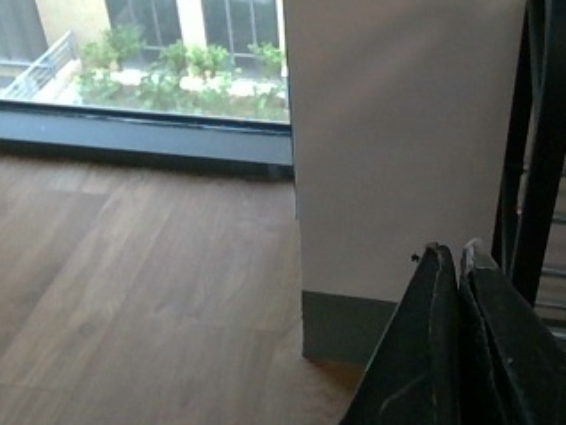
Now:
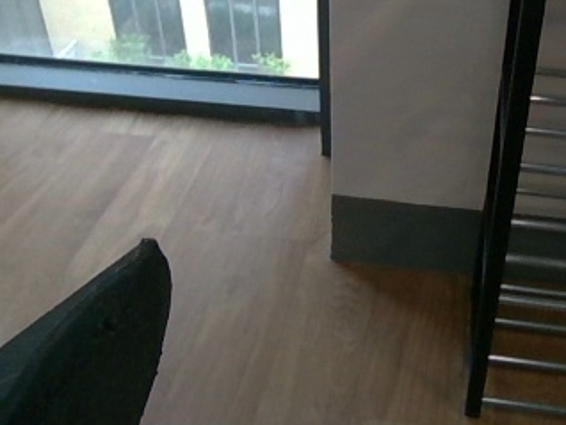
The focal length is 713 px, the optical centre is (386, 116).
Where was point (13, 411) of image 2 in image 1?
on the gripper
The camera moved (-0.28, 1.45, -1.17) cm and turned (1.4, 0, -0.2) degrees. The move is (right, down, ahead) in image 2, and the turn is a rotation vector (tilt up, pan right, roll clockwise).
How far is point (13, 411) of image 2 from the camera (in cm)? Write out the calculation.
Match in image 1: it moves with the camera, so can't triangulate
Depth by eye ≈ 6.7 cm
